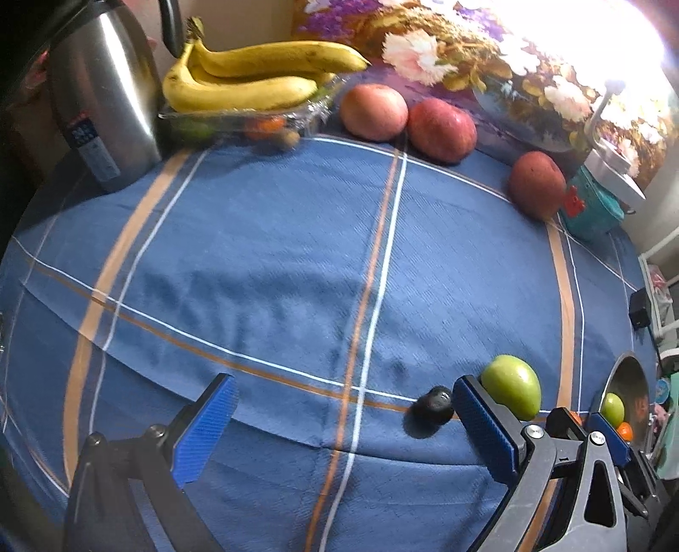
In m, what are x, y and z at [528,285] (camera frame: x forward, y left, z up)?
(0.201, -0.176, 0.013)

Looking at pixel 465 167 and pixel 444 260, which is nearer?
pixel 444 260

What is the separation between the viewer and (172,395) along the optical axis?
13.9cm

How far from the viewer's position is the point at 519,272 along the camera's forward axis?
205 mm

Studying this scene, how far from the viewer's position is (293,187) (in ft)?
0.679

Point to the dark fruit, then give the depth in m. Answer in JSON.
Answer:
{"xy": [433, 410], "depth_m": 0.145}

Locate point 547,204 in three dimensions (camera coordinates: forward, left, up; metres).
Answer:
(0.208, -0.225, 0.104)

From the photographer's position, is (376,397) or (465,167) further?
(465,167)

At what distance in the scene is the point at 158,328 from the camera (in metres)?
0.153

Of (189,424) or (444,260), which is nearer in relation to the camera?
(189,424)

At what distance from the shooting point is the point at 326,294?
17.8 centimetres

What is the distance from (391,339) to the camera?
0.173 metres

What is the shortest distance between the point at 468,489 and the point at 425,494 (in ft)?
0.119

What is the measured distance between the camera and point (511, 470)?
55 millimetres

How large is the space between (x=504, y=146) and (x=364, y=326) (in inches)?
12.17

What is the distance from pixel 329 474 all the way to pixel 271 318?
4.30 inches

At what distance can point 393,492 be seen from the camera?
0.447 feet
